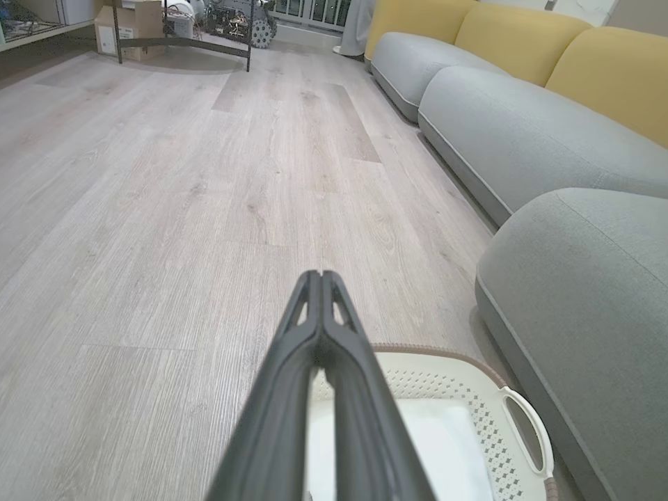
<question>how much further is point (307,65) than point (147,175) from the cam
(Unit: millimetres) No need to be exact.</question>
<answer>Point (307,65) is 1571 mm farther back.</answer>
<question>Which is closer: point (520,264), point (498,28)?</question>
<answer>It's point (520,264).</answer>
<question>Need depth of point (551,480) from the camera. (Unit: millimetres) No need to be exact.</question>
<answer>It's about 384 mm away.</answer>
<question>Report the depth value at point (596,51). (Unit: millimetres) No need to be exact.</question>
<answer>It's roughly 1404 mm from the lens.</answer>
